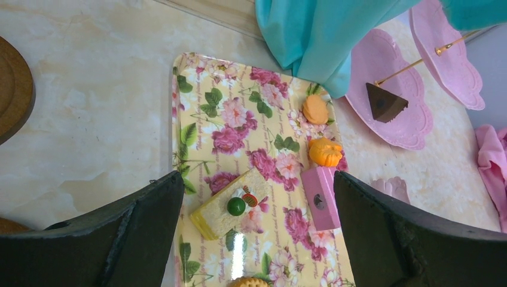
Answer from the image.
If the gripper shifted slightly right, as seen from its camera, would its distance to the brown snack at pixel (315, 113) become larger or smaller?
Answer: Smaller
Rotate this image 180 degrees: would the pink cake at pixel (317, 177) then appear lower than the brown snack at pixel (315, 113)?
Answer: No
